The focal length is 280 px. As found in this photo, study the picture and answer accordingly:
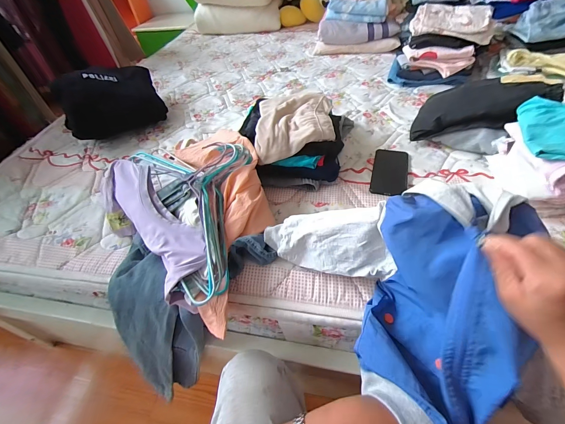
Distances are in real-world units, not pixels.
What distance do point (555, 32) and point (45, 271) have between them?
1349 millimetres

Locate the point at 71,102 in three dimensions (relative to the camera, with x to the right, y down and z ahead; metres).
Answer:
(-0.549, -0.286, 0.730)

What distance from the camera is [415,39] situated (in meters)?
0.892

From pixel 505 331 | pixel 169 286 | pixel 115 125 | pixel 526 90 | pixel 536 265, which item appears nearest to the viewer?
pixel 536 265

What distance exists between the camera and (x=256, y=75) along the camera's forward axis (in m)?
1.107

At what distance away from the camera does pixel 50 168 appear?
0.683 meters

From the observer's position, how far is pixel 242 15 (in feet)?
4.599

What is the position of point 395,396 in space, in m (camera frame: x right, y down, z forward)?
(0.144, 0.235, 0.363)

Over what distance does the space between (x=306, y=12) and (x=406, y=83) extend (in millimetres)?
854

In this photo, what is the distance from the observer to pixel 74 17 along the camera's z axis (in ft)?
3.566

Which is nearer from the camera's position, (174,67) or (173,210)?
(173,210)

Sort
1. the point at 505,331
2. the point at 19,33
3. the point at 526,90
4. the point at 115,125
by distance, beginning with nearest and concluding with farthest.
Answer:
the point at 505,331
the point at 526,90
the point at 115,125
the point at 19,33

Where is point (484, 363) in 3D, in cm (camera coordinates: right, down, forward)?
(24.8, 18.6, 35.2)

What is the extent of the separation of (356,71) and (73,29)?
3.617 ft

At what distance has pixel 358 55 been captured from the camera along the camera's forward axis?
1.195 m

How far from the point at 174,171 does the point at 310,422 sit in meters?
0.464

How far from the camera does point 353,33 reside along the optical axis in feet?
3.812

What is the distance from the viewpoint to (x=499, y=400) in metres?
0.342

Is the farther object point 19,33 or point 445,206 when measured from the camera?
point 19,33

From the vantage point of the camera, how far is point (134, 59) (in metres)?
1.291

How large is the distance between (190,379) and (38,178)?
584 mm

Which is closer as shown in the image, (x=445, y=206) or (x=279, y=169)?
(x=445, y=206)

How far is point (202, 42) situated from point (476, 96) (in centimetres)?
121.5
